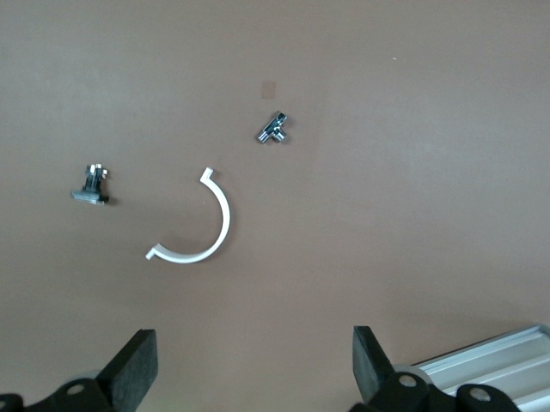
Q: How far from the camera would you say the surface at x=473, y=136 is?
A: 56.0 centimetres
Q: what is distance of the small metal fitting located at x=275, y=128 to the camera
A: 55.6 centimetres
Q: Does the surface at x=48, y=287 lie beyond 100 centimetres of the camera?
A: no
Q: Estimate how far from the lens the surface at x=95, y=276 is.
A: 61.3 centimetres
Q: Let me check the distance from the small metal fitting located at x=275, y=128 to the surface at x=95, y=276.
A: 42.7 centimetres
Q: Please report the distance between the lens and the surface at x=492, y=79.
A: 54.6 centimetres
